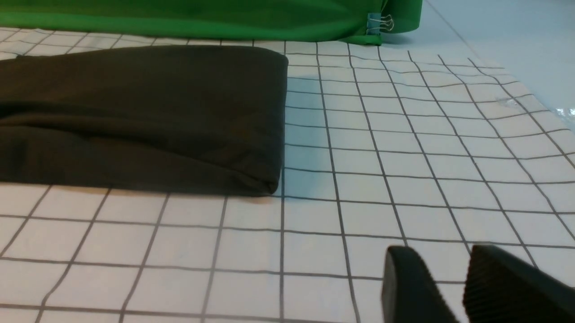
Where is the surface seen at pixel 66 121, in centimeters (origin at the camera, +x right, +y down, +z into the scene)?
(-18.8, -3.9, 33.5)

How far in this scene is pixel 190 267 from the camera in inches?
10.88

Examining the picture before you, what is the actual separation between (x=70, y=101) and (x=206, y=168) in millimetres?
149

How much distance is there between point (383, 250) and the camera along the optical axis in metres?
0.30

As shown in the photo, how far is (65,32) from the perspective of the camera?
585 millimetres

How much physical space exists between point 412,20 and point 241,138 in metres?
0.43

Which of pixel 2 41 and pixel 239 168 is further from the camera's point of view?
pixel 2 41

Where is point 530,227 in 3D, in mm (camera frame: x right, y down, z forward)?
(190, 48, 331)

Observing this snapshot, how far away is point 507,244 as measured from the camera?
31.5 centimetres

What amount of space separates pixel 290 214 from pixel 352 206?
0.176 ft

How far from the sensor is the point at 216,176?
0.33m

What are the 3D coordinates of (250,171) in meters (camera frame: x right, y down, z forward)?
(-0.036, 0.002, 0.324)

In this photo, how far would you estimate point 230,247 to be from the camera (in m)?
0.29

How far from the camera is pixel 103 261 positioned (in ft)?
0.90

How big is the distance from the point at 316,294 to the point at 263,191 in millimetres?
97

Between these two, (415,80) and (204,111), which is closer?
(204,111)

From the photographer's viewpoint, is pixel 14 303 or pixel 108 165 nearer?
pixel 14 303

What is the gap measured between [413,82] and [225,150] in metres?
0.31

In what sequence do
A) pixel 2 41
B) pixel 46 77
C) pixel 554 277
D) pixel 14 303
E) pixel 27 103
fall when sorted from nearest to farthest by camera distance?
pixel 14 303
pixel 554 277
pixel 27 103
pixel 46 77
pixel 2 41

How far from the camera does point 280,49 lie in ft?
1.94

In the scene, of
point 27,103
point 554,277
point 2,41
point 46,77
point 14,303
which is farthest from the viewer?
point 2,41

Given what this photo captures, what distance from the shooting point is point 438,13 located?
0.80 meters

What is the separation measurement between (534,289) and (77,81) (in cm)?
41.9
